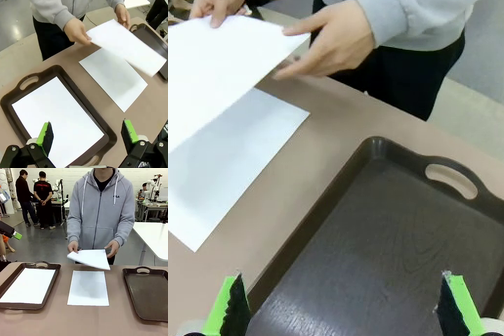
What's the distance from my viewpoint to point (479, 243)? Use cm. -> 45.8
what is distance between point (479, 243) and the bare tray at (389, 267)
Use cm. -> 13.4
Is the gap between the camera and the bare tray at (389, 267) smaller than 100 cm? -> Yes.
What is the distance between the camera and the raised sheet at (174, 80)? Use cm. -> 41.3
